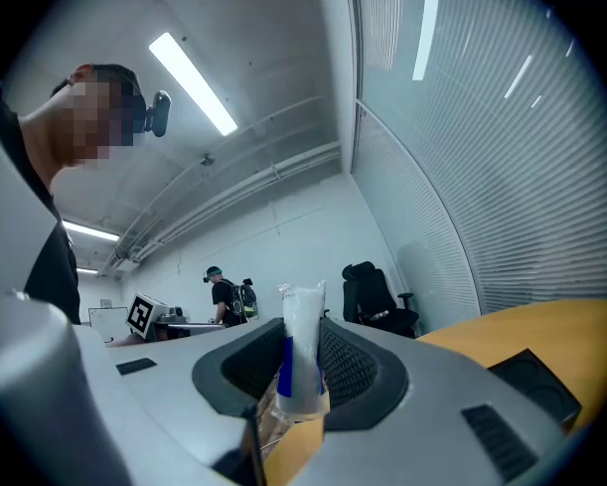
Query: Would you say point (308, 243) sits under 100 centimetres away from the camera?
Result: no
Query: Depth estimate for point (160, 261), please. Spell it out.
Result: two hundred ninety-two centimetres
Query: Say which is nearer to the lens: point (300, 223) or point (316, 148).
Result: point (316, 148)
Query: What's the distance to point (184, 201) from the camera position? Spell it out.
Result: two hundred sixty-one centimetres
